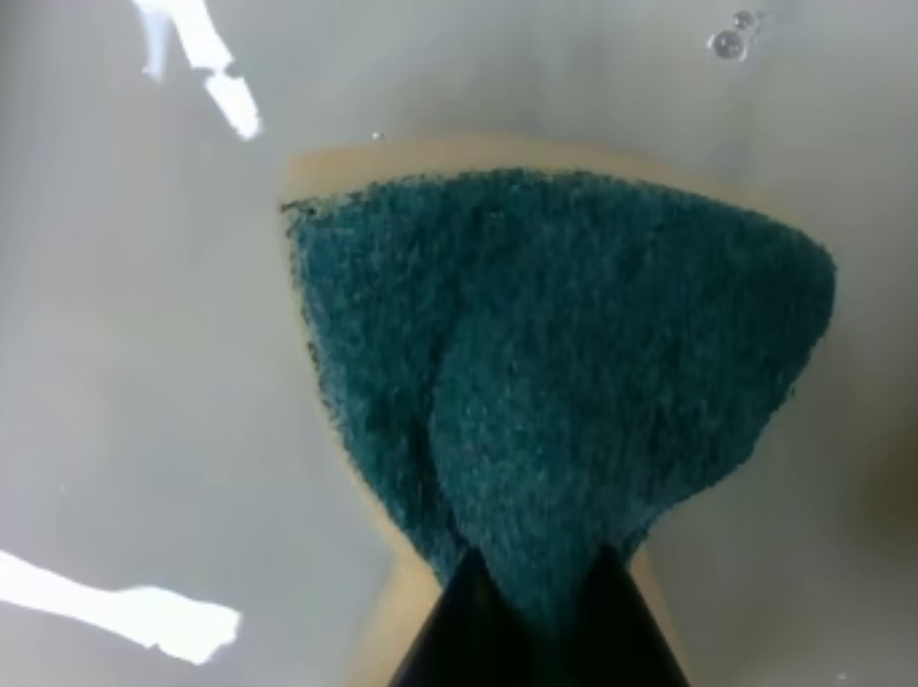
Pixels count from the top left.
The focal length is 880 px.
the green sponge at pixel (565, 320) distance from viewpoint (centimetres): 9.8
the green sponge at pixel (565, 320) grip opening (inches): 1.9
